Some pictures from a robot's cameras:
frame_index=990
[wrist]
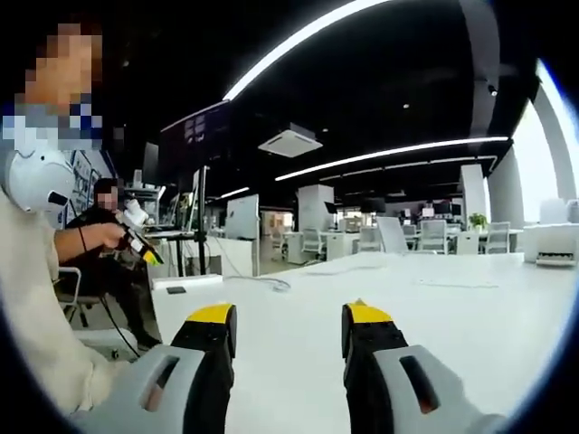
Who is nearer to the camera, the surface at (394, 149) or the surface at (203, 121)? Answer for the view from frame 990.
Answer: the surface at (203, 121)
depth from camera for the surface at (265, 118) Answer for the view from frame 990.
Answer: 2.96 m
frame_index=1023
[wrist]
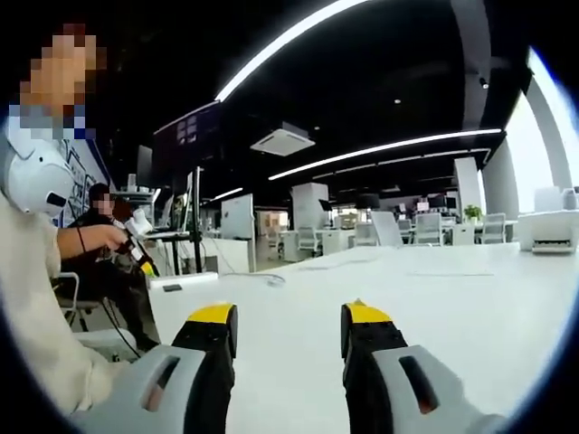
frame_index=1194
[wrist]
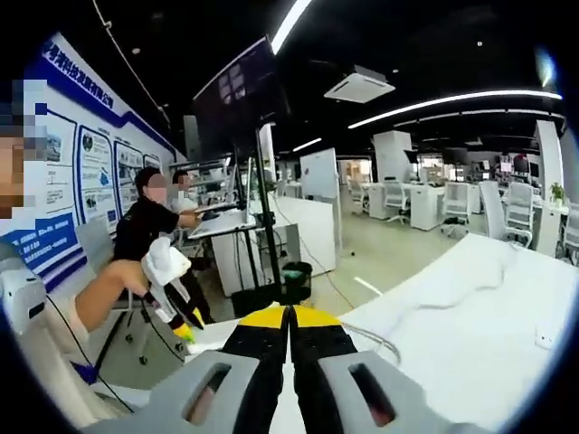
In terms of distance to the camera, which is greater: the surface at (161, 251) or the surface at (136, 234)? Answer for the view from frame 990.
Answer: the surface at (161, 251)
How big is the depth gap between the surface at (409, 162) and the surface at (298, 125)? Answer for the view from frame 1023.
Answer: 1.25 m
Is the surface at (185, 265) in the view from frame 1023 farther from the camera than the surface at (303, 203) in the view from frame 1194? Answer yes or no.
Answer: no
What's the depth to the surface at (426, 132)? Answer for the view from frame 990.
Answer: 2.81 m
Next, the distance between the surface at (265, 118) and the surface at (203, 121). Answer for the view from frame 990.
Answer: 2.38 m
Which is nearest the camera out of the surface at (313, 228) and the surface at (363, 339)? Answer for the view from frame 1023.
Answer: the surface at (363, 339)
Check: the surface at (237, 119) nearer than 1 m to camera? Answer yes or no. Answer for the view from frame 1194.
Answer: yes
